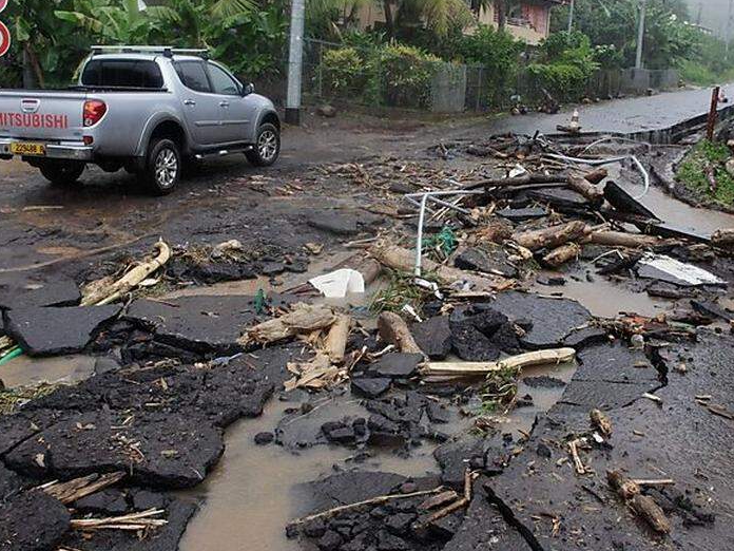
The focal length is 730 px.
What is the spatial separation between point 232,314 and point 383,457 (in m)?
2.41

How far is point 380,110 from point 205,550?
69.9 ft

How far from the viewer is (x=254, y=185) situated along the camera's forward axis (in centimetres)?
1174

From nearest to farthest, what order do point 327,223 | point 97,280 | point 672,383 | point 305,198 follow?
point 672,383 → point 97,280 → point 327,223 → point 305,198

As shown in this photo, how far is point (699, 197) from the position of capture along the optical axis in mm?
12176

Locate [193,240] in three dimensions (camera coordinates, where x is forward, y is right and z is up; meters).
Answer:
(8.37, -1.95, 0.40)

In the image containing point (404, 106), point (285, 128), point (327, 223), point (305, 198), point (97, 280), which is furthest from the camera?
point (404, 106)

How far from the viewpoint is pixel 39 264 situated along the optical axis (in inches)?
292

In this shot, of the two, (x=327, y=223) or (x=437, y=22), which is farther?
(x=437, y=22)

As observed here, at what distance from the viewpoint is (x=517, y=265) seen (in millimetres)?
7856

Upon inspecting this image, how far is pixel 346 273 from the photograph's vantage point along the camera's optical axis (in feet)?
23.1

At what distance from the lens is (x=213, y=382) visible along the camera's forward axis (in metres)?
4.90

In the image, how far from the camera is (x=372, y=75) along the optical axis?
919 inches

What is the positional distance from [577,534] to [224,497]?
1.76 meters

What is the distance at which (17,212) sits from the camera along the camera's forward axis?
9423mm

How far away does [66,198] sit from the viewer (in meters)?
10.2

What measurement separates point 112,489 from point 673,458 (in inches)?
118

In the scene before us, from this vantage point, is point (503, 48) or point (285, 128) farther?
point (503, 48)

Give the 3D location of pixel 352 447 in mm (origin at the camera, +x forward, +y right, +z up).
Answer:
(4297, -78, -994)

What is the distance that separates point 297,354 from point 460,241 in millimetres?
3492

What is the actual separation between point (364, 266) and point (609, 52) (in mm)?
38745

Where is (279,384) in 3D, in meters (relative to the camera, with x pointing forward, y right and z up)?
(5.06, -0.59, -0.74)

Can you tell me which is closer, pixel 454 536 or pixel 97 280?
pixel 454 536
